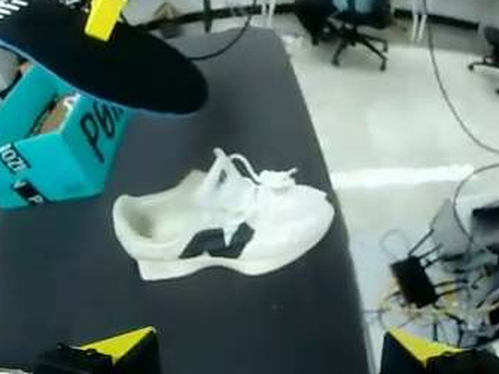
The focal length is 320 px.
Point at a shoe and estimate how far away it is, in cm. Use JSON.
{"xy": [246, 221], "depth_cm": 38.1}
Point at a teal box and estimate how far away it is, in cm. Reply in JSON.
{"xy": [24, 169], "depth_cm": 42.0}
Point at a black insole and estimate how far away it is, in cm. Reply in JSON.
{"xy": [133, 70], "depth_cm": 21.0}
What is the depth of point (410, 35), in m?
2.60
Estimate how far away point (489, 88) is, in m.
2.08
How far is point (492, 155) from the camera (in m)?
1.61
